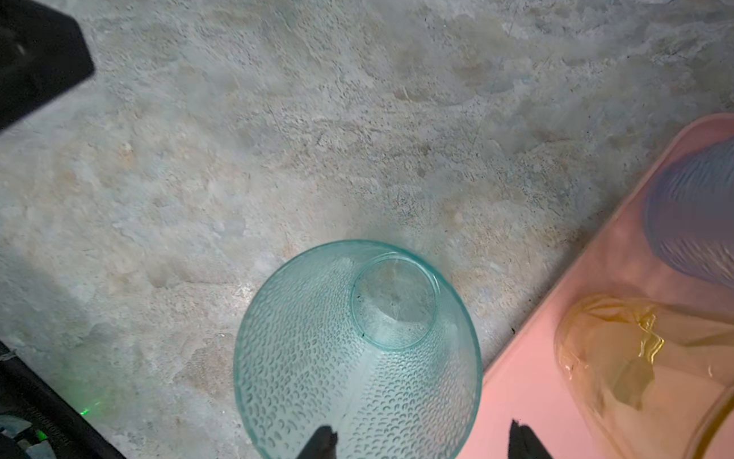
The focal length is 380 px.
At what distance from the camera does pixel (x=51, y=411) appear? In centimetres, please.
=> 27.1 cm
Tell me if pixel (x=539, y=332) is farther away than pixel (x=324, y=450). (Y/N)
=> Y
How far is pixel (x=330, y=52) to pixel (x=606, y=78)? In centimetres, please.
=> 16.8 cm
What's the spatial distance between pixel (x=331, y=67) and pixel (x=695, y=252)? In centimetres, please.
=> 21.8 cm
What's the depth to pixel (x=330, y=52)? In centimetres, please.
=> 24.1 cm
